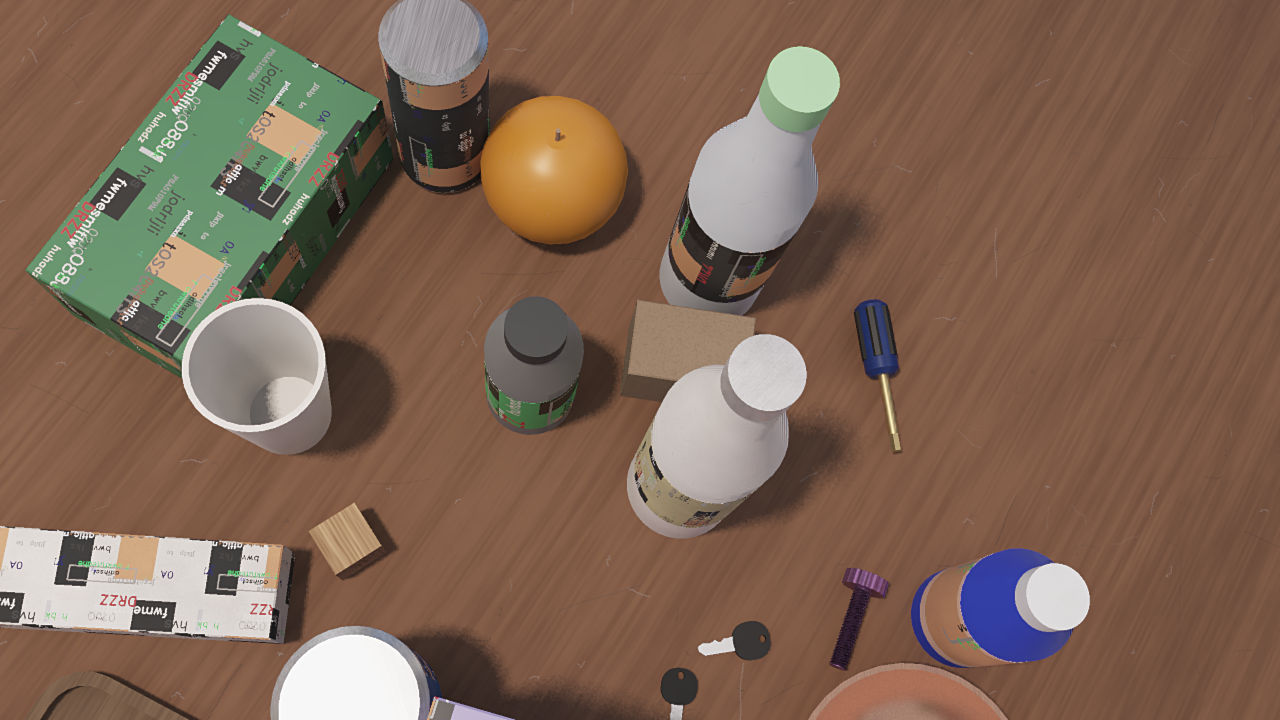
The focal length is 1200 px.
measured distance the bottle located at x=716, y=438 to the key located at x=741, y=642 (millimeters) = 191
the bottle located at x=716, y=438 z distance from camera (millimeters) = 500
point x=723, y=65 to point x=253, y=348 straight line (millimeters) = 335
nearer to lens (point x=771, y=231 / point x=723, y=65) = point x=771, y=231
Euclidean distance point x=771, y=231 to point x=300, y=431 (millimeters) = 252
